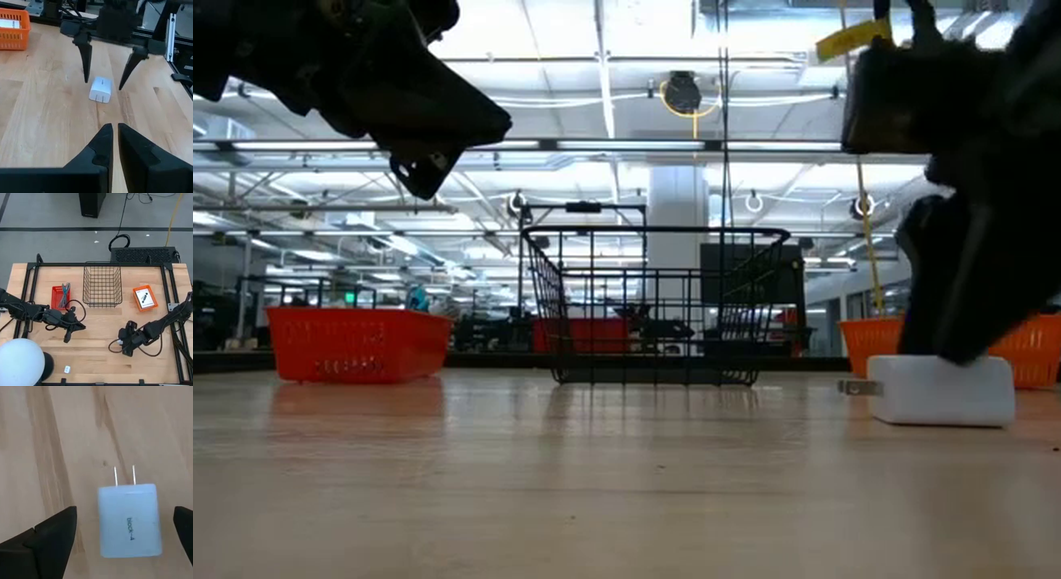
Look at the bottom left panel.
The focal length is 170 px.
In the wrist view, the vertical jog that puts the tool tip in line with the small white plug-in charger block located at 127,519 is 0.2 cm down.
